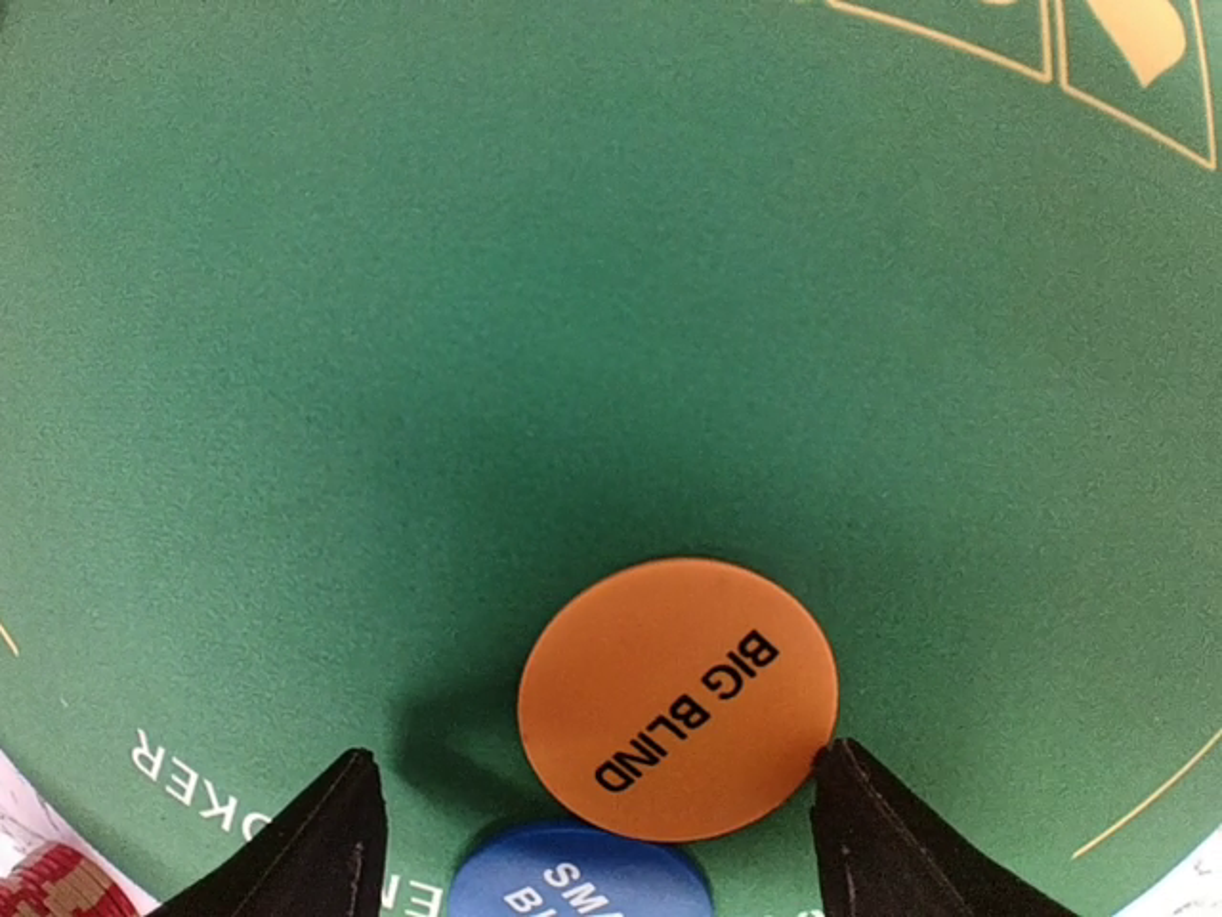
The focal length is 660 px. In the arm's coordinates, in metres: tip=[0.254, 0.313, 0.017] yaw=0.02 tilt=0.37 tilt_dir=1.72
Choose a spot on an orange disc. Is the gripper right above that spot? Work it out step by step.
Orange disc: at (680, 692)
Going straight down, the gripper lands at: (602, 787)
Offset right in the picture: about 0.011 m
Offset up in the picture: about 0.018 m
Picture right, in the arm's axes = (cos(yaw), sin(yaw)) = (cos(0.02), sin(0.02)) = (1.000, 0.020)
Picture up, in the arm's axes = (-sin(yaw), cos(yaw)) = (-0.020, 1.000)
Move = offset right * picture right + offset up * picture up = 0.011 * (1.000, 0.020) + 0.018 * (-0.020, 1.000) = (0.011, 0.018) m
Goal = tip + move = (0.254, 0.313) + (0.011, 0.018) = (0.265, 0.331) m
Distance to move = sqrt(0.011^2 + 0.018^2) = 0.021 m
Lined up (within 0.02 m)? 0.021 >= 0.02, so no
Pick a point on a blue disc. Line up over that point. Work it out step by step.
Blue disc: at (554, 868)
Going straight down, the gripper lands at: (602, 787)
Offset right in the picture: about -0.008 m
Offset up in the picture: about -0.018 m
Picture right, in the arm's axes = (cos(yaw), sin(yaw)) = (cos(0.02), sin(0.02)) = (1.000, 0.020)
Picture up, in the arm's axes = (-sin(yaw), cos(yaw)) = (-0.020, 1.000)
Move = offset right * picture right + offset up * picture up = -0.008 * (1.000, 0.020) + (-0.018) * (-0.020, 1.000) = (-0.008, -0.018) m
Goal = tip + move = (0.254, 0.313) + (-0.008, -0.018) = (0.246, 0.295) m
Distance to move = sqrt((-0.008)^2 + (-0.018)^2) = 0.01970 m
Lined up already (within 0.02 m)? 0.01970 < 0.02, so yes
